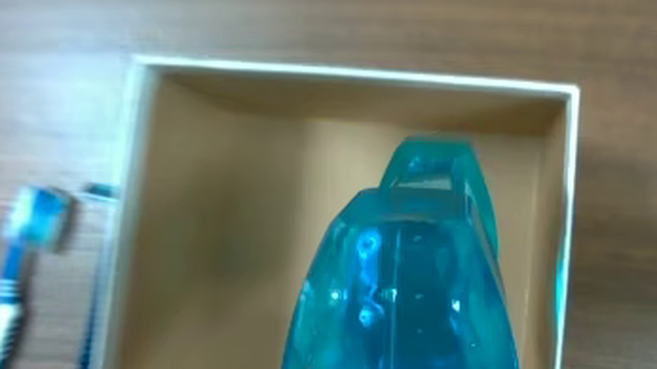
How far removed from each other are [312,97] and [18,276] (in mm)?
216

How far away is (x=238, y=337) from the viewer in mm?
358

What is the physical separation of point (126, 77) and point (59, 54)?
0.046 m

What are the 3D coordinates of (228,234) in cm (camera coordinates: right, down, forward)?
(-5.5, 2.9, 36.4)

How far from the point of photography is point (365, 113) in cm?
32.7

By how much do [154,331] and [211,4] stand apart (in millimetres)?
195

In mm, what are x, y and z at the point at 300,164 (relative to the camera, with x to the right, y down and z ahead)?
(-14, -11, 361)

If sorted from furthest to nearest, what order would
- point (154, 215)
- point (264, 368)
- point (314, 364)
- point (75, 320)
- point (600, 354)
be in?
point (75, 320) > point (264, 368) > point (600, 354) > point (154, 215) > point (314, 364)

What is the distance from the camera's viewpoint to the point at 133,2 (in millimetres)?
396

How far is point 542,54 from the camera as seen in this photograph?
1.109 feet

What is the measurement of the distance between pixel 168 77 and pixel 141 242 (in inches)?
2.91

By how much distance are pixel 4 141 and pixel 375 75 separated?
262 millimetres

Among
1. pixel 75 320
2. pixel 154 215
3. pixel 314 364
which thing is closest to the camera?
pixel 314 364

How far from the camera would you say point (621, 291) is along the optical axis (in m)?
0.316

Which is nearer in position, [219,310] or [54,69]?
[219,310]

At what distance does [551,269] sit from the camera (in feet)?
0.821

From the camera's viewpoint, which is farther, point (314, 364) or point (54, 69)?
point (54, 69)

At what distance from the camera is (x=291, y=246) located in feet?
1.175

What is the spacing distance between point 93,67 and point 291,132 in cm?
13.1

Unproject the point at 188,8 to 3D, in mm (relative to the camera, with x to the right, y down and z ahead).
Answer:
(-82, -106, 388)

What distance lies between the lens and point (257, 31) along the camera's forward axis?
377 millimetres

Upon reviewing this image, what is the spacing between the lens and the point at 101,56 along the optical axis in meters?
0.397

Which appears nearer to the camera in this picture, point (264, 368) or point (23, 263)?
point (264, 368)
